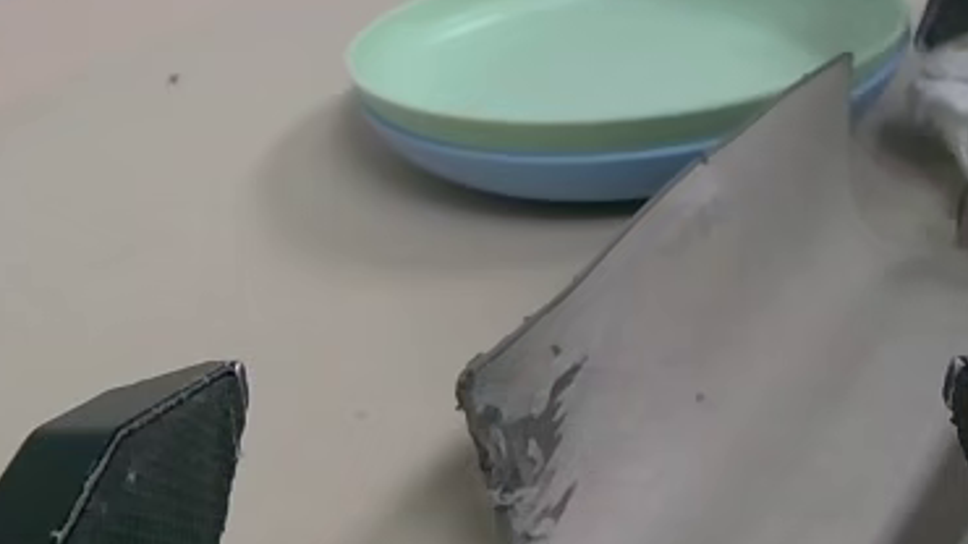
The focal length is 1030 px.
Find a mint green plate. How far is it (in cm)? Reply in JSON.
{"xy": [511, 69], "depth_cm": 38.5}
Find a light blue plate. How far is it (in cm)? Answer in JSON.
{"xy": [608, 173], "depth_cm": 27.8}
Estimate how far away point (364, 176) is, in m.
0.33
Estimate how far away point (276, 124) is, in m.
0.38
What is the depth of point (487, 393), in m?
0.16
